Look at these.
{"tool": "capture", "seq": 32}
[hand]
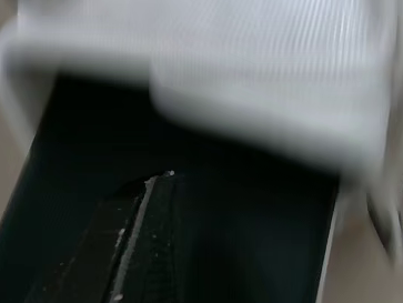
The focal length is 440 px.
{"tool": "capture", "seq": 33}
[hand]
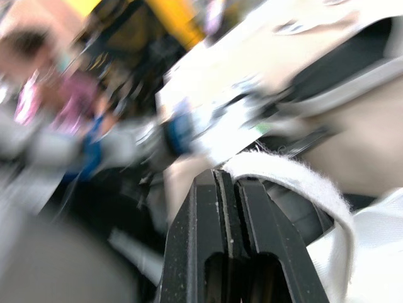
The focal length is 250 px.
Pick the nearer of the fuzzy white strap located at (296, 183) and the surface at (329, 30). The fuzzy white strap located at (296, 183).
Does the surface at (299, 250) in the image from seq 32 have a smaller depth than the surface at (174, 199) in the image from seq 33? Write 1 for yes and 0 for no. 1
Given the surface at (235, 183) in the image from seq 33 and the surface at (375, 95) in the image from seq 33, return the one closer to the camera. The surface at (235, 183) in the image from seq 33.
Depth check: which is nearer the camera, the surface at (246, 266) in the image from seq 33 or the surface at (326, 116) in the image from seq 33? The surface at (246, 266) in the image from seq 33.
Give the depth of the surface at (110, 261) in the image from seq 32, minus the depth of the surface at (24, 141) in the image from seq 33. -220 millimeters.
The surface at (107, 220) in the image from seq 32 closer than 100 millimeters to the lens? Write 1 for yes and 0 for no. 1
